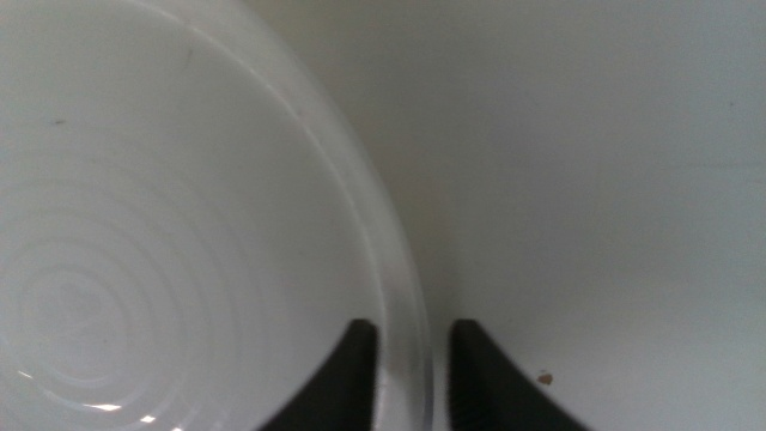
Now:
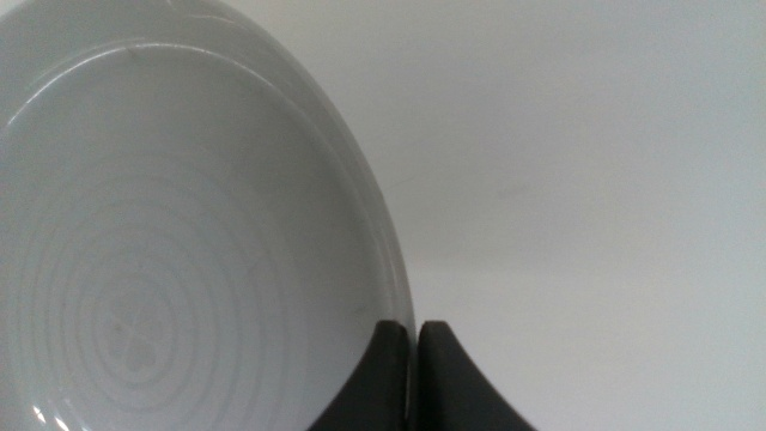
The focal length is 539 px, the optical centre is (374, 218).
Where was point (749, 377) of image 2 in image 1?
out of view
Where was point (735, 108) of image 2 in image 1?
out of view
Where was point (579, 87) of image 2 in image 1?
out of view
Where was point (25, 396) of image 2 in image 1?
out of view
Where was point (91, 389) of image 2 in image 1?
out of view
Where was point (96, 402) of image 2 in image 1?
out of view
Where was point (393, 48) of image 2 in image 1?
out of view
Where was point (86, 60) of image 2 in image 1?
out of view
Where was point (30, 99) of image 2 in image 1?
out of view
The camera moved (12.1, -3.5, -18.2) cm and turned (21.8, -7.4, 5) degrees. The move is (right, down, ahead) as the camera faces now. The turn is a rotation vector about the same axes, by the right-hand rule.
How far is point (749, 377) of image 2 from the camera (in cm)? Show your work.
Same point in image 1: out of view, so can't triangulate
Depth by eye ≈ 21.4 cm
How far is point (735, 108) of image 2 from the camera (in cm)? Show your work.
Same point in image 1: out of view, so can't triangulate
Depth by eye ≈ 23.0 cm
